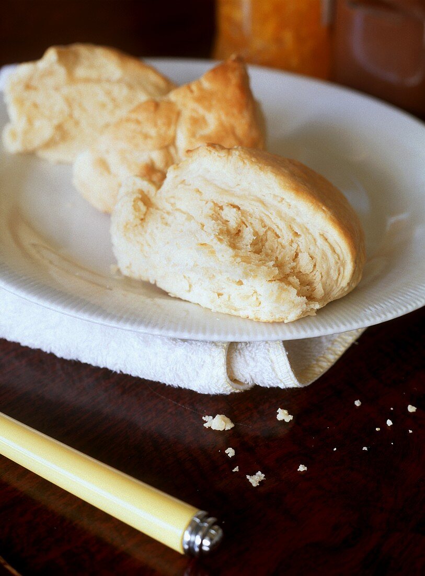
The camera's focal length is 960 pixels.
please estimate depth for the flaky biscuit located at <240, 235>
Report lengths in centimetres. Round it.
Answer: 33 centimetres.
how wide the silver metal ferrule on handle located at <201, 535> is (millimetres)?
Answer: 11 millimetres.
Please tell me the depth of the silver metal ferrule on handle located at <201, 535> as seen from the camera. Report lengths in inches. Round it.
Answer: 10 inches.
